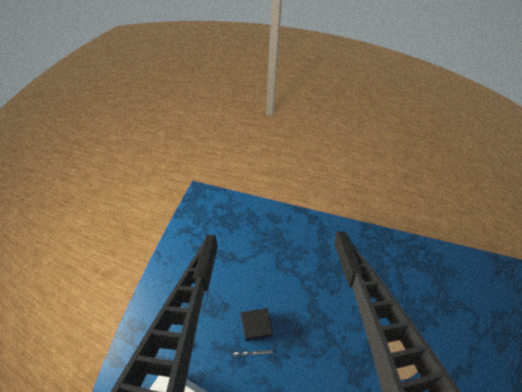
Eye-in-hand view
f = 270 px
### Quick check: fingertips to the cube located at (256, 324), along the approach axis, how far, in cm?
about 12.5 centimeters

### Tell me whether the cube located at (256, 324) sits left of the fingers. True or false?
true

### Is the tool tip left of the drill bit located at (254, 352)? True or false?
false

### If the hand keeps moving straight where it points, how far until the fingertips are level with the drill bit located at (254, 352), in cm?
about 10.1 centimeters

